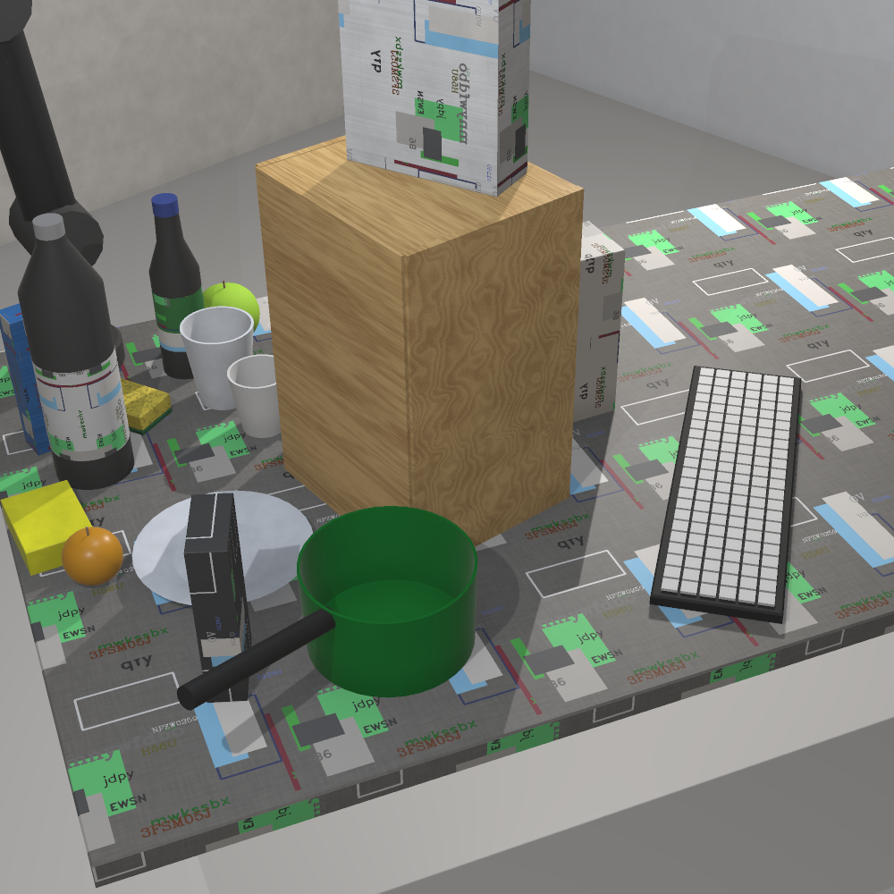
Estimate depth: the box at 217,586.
1.25 m or so.
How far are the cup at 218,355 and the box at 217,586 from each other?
The distance is about 0.48 m.
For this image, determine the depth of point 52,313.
1.47 m or so.
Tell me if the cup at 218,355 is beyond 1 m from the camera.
Yep.
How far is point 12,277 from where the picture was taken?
3.88 m or so.
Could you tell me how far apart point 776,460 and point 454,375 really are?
Straight line: 0.44 m.
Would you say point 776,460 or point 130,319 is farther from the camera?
Point 130,319 is further.
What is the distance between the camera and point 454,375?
I'd estimate 1.37 m.
